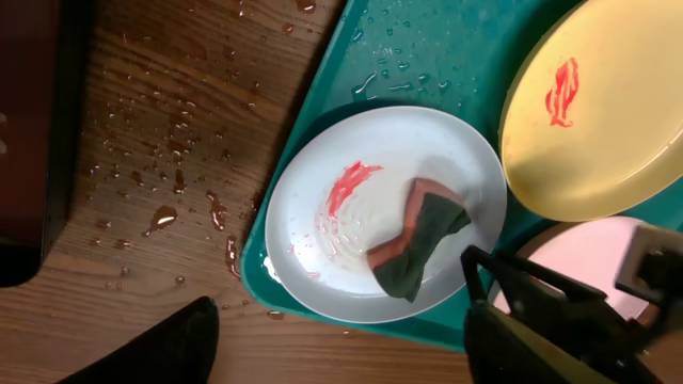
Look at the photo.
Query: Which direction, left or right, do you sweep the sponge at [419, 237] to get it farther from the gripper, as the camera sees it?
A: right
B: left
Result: A: right
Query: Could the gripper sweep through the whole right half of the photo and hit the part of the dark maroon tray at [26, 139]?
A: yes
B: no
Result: B: no
